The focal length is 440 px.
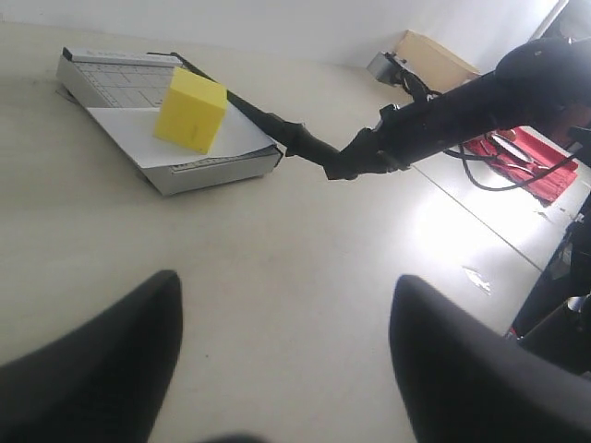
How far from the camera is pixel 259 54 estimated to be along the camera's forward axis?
3.193 feet

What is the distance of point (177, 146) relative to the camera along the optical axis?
1.580ft

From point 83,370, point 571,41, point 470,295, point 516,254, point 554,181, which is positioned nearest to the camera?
point 83,370

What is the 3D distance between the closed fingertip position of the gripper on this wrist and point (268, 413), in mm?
251

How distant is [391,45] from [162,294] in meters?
1.358

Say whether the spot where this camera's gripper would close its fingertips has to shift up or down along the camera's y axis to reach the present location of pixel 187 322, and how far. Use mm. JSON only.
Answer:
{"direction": "down", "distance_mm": 70}

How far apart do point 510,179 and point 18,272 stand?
1.099m

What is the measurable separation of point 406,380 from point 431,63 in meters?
1.340

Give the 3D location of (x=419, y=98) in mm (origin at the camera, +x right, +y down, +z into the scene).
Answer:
(138, -109, 470)

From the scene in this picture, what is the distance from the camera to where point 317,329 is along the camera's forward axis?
423 millimetres

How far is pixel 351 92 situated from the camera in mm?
1068

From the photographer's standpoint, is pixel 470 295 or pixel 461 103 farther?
pixel 470 295

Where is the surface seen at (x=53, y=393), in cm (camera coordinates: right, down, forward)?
(-3.2, 2.6, 6.0)

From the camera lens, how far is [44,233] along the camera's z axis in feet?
1.200

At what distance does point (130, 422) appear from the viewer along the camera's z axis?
0.085 metres

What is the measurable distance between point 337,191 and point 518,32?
1.858 m

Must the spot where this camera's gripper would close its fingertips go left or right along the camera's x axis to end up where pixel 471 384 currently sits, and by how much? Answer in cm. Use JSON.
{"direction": "right", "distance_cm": 3.1}

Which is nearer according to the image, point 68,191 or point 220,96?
point 68,191

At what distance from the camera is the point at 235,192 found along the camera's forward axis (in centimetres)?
53.3

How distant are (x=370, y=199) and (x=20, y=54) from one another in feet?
1.656

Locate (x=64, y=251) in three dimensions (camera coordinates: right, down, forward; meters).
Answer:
(-0.181, 0.040, 0.362)

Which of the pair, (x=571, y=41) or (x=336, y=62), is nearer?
(x=571, y=41)

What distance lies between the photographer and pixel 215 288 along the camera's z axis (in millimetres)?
404

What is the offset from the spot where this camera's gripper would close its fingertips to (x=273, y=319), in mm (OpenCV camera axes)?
(-13, 80, 286)

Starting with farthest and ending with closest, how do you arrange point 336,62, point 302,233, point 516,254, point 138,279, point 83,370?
point 336,62 > point 516,254 > point 302,233 > point 138,279 > point 83,370

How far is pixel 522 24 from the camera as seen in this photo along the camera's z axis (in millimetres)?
1997

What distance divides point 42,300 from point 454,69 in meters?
1.240
